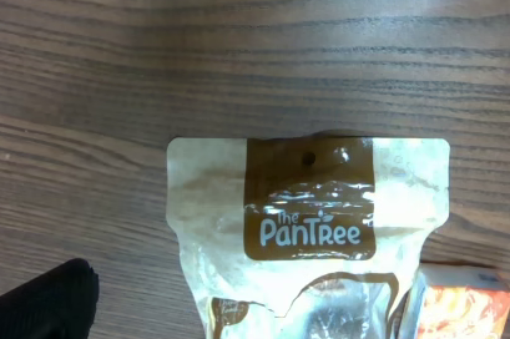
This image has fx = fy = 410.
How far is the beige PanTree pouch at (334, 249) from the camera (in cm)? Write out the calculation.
Actual span ≈ 13.4 cm
Edge pixels: (180, 249), (420, 249)
Span in pixels = 420 − 180 = 240 px
Depth = focal length × actual span ÷ span in pixels = 410 × 13.4 ÷ 240 = 22.9 cm
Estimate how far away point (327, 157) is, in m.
0.216
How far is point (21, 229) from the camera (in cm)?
23.9
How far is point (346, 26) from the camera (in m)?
0.205
